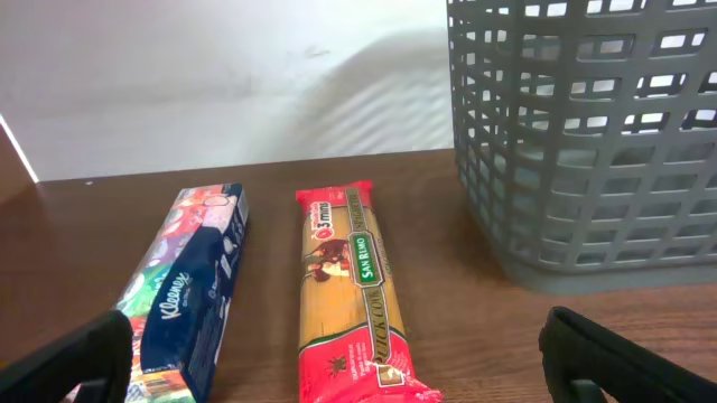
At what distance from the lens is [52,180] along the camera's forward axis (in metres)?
0.616

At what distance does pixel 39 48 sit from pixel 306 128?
0.396 meters

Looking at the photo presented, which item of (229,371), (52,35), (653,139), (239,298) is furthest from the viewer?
(52,35)

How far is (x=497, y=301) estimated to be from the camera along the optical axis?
323mm

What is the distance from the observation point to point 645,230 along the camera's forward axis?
0.273 m

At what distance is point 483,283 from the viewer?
34.3 centimetres

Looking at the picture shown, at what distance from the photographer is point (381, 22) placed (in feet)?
1.722

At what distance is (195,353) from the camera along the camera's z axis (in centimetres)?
25.0

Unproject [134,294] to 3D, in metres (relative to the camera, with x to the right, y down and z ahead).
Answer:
(-0.170, 0.070, 0.272)

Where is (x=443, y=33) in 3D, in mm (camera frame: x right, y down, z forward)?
(123, -250, 535)

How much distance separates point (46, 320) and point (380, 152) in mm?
477

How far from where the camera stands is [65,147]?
0.592 metres

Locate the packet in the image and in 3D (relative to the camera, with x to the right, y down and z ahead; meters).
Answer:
[351, 293], at (-0.007, 0.076, 0.301)

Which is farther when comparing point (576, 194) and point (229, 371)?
point (229, 371)

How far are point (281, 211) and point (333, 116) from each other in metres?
0.194

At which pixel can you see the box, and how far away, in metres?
(186,293), 0.272 metres

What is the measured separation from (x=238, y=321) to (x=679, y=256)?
37.6 cm

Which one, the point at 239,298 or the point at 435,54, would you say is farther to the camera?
the point at 435,54

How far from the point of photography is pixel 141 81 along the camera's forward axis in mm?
548
